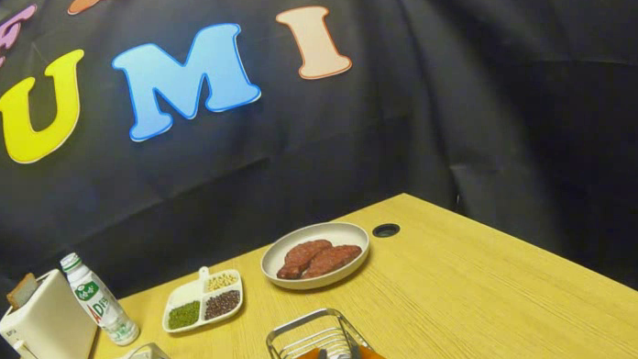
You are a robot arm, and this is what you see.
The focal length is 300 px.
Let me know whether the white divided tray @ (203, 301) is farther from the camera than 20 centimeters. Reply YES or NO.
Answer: YES
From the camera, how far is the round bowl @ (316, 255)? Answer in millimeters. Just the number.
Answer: 476
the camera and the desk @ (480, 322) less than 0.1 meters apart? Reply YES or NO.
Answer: NO
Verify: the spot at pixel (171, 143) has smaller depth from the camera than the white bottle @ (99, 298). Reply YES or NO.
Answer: NO
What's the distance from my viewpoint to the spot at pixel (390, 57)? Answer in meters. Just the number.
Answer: 0.879
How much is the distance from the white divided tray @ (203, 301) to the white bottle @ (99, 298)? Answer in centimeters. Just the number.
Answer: 18.3
